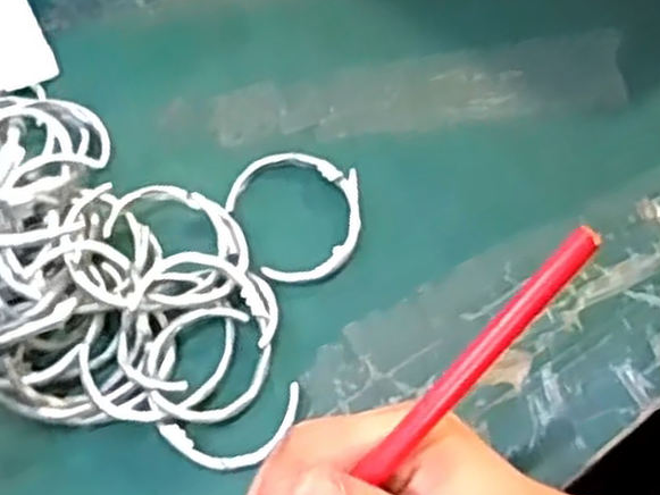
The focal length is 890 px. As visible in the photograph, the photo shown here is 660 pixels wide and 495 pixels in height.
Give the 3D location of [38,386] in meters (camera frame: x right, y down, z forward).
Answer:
(-0.117, 0.055, 0.369)

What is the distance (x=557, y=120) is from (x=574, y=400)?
0.136 meters

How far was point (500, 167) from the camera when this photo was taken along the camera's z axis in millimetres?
408

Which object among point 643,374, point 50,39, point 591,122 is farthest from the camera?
point 50,39

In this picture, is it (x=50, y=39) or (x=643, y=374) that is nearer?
(x=643, y=374)

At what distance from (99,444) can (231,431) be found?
5.7 centimetres

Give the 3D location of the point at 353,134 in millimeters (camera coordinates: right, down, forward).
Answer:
(12, -54, 423)

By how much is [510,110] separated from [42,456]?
258 mm

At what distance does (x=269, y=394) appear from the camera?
371 millimetres

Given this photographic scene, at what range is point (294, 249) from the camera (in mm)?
399

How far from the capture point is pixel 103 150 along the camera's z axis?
43.7 centimetres

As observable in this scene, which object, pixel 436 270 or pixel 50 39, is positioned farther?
pixel 50 39

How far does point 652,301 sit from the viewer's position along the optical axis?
1.209 ft

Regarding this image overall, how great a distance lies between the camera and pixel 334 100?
43.4 cm

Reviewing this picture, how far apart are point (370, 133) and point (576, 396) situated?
15.4cm

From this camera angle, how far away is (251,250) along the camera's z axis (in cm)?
40.1

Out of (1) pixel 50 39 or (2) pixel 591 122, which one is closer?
(2) pixel 591 122

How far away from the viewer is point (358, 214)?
0.403 m

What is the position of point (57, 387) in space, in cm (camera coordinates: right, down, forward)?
(-11.3, 5.8, 38.0)

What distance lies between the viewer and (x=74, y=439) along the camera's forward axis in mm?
377

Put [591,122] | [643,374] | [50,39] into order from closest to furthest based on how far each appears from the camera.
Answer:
[643,374] → [591,122] → [50,39]

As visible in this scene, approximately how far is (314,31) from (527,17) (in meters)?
0.110

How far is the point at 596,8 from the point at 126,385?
0.961 ft
